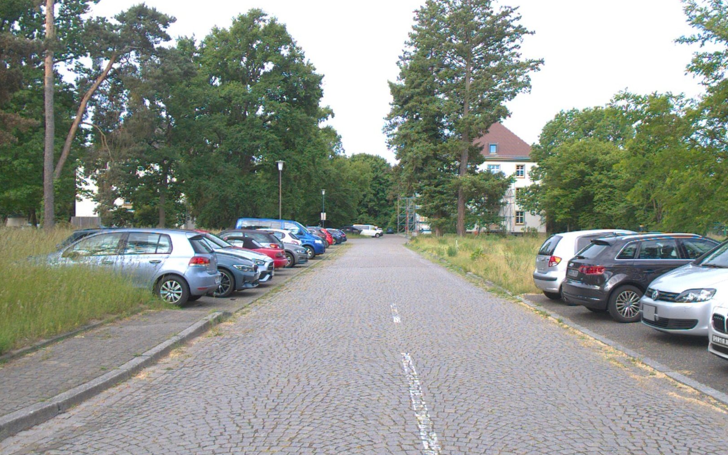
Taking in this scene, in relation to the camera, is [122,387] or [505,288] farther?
[505,288]

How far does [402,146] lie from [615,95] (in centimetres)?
5898

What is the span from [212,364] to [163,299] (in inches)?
203

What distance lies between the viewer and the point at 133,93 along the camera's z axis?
200 ft

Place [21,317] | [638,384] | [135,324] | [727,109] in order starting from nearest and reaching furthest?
[638,384] → [21,317] → [135,324] → [727,109]

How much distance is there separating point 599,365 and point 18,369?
6.56 meters

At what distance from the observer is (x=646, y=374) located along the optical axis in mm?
8385

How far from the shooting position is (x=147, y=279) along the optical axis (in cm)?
1391

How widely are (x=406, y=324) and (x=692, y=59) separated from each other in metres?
10.9

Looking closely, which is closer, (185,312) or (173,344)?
(173,344)

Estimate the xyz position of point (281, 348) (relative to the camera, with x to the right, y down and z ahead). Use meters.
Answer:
(-1.09, 1.53, 9.70)

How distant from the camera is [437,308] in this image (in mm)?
14493

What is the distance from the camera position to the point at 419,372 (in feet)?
26.0

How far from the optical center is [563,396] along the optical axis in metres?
6.97

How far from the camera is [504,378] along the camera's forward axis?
301 inches

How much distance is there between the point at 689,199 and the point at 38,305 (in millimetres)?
15836

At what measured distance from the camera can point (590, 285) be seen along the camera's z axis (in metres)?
12.5

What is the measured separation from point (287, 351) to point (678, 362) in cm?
493

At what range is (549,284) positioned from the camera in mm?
15138

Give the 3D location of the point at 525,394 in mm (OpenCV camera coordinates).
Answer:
(1566, 1549, 7028)

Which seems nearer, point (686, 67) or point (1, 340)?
point (1, 340)

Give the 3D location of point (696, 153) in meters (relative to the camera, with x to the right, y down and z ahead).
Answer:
(9.63, -2.04, 20.82)

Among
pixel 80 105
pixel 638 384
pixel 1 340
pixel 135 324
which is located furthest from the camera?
pixel 80 105
